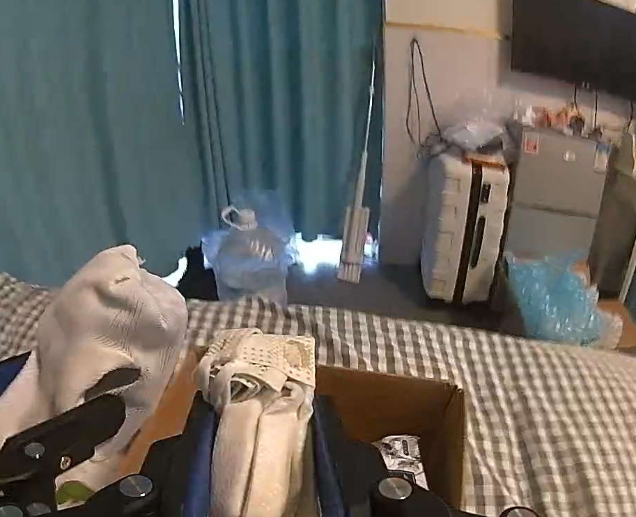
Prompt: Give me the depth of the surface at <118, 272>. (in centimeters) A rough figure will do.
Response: 15 centimeters

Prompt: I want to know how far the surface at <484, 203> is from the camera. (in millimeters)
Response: 1506 millimeters

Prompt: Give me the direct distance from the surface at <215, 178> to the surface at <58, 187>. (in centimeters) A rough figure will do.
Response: 100 centimeters

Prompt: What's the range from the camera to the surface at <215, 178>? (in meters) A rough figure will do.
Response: 2.10 meters

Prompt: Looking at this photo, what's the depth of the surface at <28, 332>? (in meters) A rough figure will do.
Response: 0.51 meters

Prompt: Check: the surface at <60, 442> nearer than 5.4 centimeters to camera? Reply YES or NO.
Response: NO

